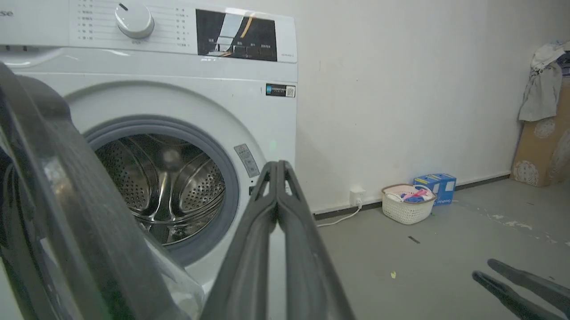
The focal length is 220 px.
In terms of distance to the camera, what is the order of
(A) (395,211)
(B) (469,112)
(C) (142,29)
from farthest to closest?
1. (B) (469,112)
2. (A) (395,211)
3. (C) (142,29)

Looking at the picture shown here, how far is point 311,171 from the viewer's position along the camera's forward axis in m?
1.170

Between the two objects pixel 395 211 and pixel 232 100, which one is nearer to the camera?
pixel 232 100

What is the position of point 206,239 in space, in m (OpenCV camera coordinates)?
(-0.169, 0.189, 0.485)

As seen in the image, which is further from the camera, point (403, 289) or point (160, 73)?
point (403, 289)

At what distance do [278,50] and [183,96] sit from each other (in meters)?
0.201

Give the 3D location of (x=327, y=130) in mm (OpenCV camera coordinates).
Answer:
(234, -132, 1141)

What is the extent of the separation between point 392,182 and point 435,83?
2.182 ft

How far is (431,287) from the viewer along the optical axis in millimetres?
809

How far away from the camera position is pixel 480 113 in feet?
4.982

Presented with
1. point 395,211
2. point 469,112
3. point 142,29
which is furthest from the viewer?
point 469,112

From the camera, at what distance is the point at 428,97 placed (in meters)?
1.314

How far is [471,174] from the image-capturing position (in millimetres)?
1687

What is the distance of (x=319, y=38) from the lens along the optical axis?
100.2cm

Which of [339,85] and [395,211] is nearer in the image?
[339,85]

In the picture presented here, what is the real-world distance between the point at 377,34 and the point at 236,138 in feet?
3.430

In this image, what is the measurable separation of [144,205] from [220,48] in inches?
25.12

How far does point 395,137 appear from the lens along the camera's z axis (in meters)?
1.313

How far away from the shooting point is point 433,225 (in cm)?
122.0

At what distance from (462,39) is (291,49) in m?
1.478

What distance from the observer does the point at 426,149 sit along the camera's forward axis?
143.3 cm

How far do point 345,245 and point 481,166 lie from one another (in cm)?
151.4

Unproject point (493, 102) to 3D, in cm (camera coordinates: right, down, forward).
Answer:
(157.4, -39.6, 154.1)
